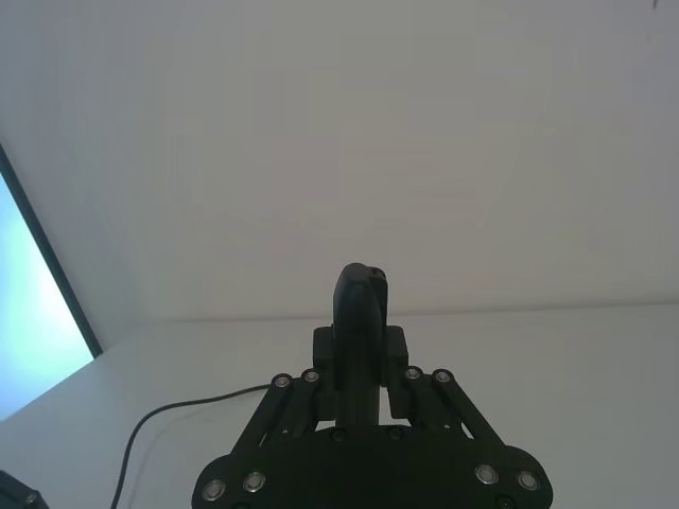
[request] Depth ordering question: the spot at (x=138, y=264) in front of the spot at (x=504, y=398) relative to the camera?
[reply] no
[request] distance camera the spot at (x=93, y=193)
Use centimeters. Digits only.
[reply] 62.3
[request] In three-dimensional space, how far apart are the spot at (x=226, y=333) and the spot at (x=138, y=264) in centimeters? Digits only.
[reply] 20.3
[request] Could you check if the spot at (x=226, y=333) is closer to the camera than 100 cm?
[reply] yes
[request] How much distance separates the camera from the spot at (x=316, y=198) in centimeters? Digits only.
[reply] 56.2
